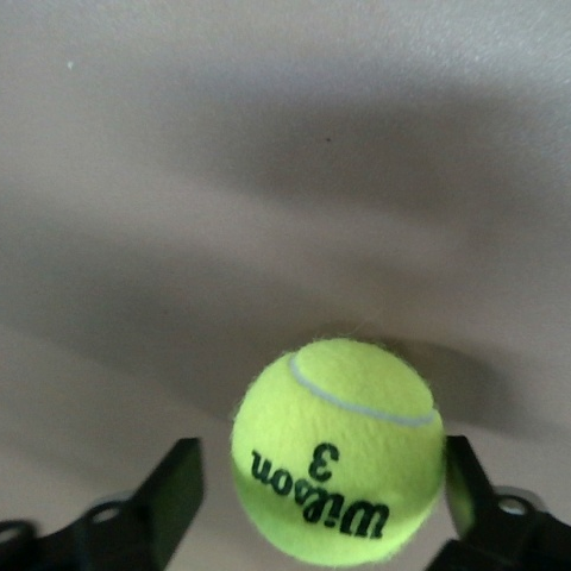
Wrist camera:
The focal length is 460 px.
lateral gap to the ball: right 0.7 cm
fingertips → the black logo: 4.8 cm
